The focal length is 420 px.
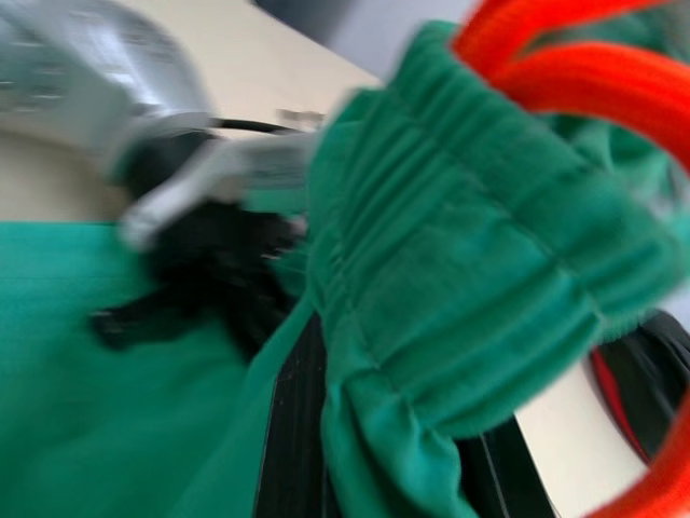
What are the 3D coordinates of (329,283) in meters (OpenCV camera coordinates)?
(-0.003, 0.005, 0.071)

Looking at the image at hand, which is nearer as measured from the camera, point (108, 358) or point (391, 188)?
point (391, 188)

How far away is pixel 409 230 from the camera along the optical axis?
0.061 meters

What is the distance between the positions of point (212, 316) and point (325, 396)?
159 mm

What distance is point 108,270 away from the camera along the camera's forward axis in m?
0.198

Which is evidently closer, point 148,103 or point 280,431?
point 280,431

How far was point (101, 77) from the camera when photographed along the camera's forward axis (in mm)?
183

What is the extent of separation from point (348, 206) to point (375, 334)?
0.070 ft

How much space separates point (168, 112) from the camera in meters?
0.189

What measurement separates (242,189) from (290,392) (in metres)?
0.129

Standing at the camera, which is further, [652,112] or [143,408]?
[143,408]

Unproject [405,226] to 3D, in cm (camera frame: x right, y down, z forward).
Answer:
(0.8, -0.4, 6.1)

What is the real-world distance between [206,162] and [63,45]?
0.255 feet

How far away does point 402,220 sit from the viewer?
0.062 metres

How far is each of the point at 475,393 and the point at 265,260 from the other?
0.161 meters

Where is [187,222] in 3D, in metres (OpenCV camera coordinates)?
(-0.070, -0.015, 0.185)

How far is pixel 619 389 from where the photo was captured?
17.85 inches

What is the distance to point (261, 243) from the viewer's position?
0.675 ft

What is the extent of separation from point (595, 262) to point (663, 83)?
30 millimetres

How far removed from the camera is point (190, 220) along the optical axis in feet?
0.609

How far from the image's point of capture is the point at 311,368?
2.56 inches
